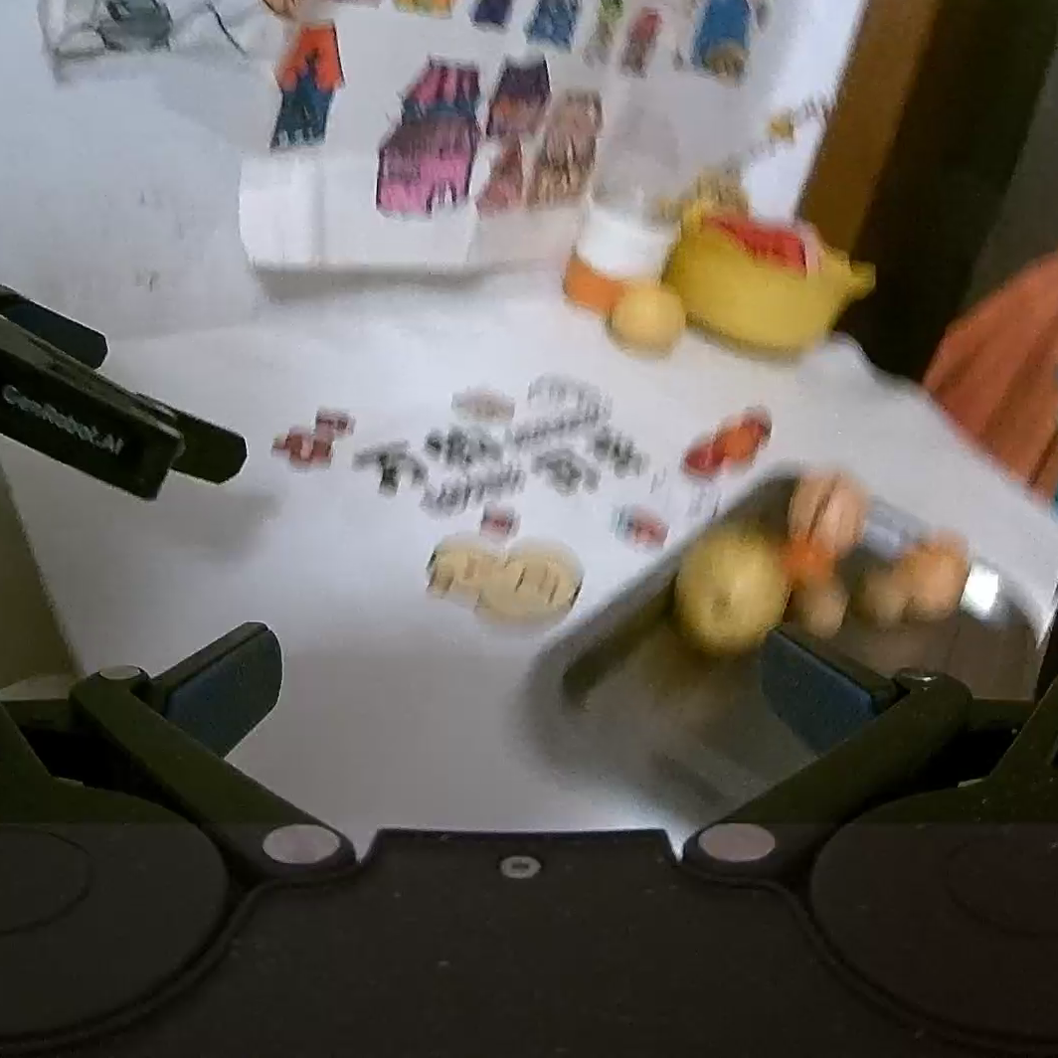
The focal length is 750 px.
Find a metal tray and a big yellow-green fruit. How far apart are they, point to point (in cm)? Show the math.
Metal tray: at (624, 701), depth ~ 28.7 cm
Big yellow-green fruit: at (730, 593), depth ~ 29.9 cm
Difference across the image ~ 6.2 cm
Depth difference = 29.9 - 28.7 = 1.2 cm
Straight-line distance = sqrt(difference across the image**2 + depth difference**2) = sqrt(6.2**2 + 1.2**2) = 6.3 cm
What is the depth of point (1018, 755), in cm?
6.1
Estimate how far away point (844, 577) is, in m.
0.399
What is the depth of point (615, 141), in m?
0.610
